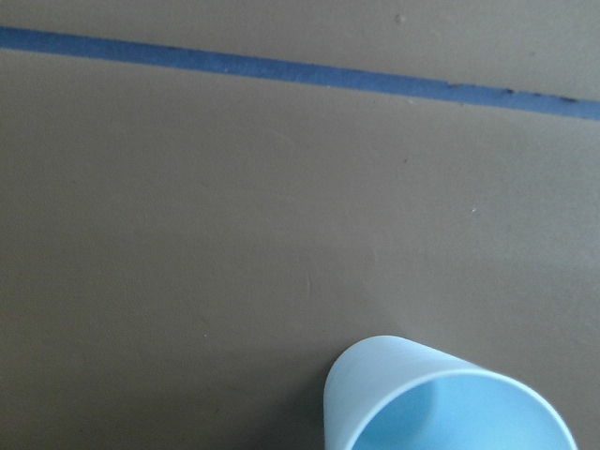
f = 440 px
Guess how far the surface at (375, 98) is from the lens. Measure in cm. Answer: Maybe 21.3 cm.
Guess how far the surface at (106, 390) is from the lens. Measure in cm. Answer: Maybe 20.0 cm.
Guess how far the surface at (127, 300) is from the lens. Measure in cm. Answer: Maybe 20.2 cm.
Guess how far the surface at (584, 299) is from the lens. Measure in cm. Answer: Maybe 22.2 cm.
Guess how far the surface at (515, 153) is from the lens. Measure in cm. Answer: Maybe 21.9 cm.
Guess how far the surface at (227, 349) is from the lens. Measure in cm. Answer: Maybe 20.6 cm.
